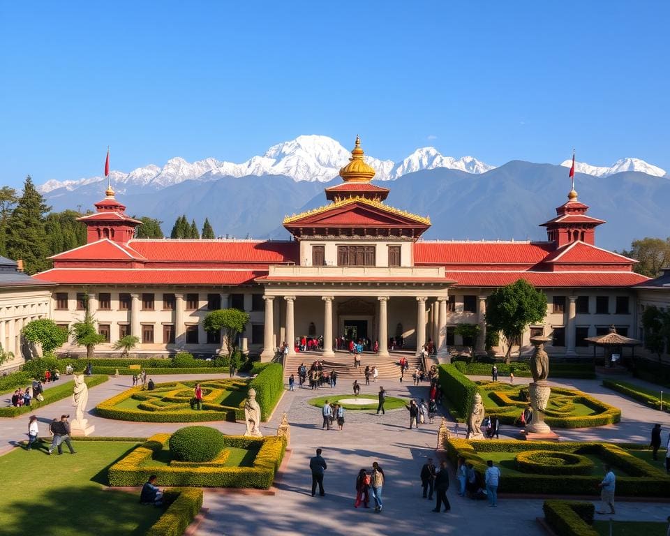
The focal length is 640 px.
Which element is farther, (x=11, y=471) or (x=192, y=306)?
(x=192, y=306)

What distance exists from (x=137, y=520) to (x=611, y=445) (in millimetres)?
21798

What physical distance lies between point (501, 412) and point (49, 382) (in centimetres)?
3514

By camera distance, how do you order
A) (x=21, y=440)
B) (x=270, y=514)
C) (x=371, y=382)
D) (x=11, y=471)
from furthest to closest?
1. (x=371, y=382)
2. (x=21, y=440)
3. (x=11, y=471)
4. (x=270, y=514)

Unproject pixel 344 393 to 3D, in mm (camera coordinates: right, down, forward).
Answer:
(701, 9369, 47500)

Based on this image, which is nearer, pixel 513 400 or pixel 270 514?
pixel 270 514

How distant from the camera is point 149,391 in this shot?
4544cm

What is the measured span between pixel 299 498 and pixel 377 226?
137ft

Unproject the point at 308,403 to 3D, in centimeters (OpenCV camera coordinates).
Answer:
(-184, 931, 4381)

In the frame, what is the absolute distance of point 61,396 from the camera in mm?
44031

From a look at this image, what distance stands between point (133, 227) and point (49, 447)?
161 ft

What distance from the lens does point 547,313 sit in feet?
207

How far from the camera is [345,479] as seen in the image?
88.2ft

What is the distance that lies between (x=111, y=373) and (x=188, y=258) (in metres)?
18.1

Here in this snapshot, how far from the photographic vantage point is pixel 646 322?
180ft

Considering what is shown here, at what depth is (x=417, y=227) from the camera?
63812 mm

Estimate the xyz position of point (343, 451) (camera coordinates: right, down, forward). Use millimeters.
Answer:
(392, 8980, 31188)

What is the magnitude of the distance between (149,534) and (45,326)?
42.3m

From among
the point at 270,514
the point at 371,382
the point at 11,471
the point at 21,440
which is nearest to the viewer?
the point at 270,514

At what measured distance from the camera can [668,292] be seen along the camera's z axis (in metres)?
56.4

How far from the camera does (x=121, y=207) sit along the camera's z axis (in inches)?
3125

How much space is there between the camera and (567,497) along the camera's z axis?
81.6ft

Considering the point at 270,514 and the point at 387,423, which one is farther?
the point at 387,423
